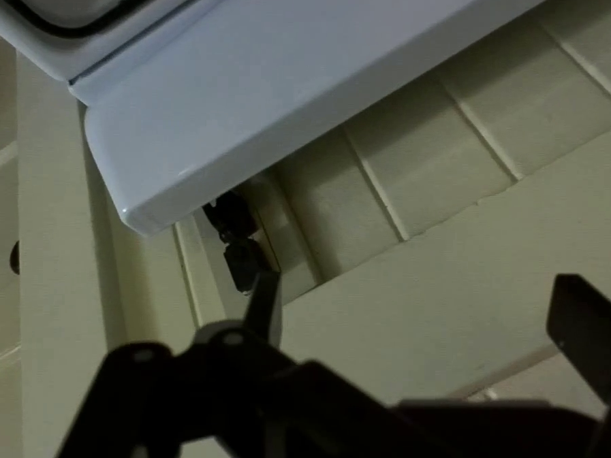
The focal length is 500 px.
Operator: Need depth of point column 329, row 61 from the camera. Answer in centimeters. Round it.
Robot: 30 cm.
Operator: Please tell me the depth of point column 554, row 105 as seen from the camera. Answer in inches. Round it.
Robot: 13 in.
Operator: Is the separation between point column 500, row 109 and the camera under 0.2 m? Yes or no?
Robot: No.
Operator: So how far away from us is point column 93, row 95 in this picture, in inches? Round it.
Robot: 14 in.
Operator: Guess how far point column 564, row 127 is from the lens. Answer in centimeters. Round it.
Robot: 33 cm.
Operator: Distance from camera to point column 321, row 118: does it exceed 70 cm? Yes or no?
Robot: No.
